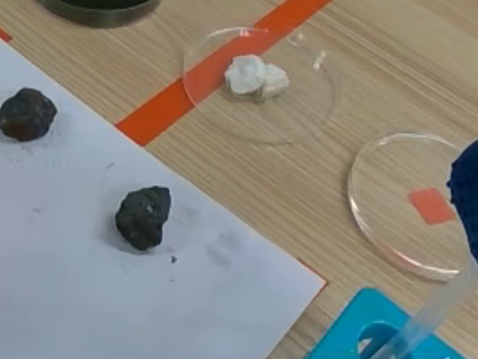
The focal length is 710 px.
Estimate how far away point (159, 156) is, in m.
0.364
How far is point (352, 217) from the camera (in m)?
0.363
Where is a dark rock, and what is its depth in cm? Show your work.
Pixel: (139, 220)
Endpoints: (133, 246), (150, 189)
Size in the image = sqrt((150 - 133)**2 + (246 - 189)**2) = 59 px
True size ~ 2.7 cm
Distance = focal length * true size / size in the image = 710 * 2.7 / 59 = 32.5 cm
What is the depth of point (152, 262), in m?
0.323
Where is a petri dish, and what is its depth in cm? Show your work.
Pixel: (287, 118)
Endpoints: (184, 85), (336, 85)
Size in the image = 336 - 184 = 152 px
True size ~ 9.2 cm
Distance = focal length * true size / size in the image = 710 * 9.2 / 152 = 43.0 cm
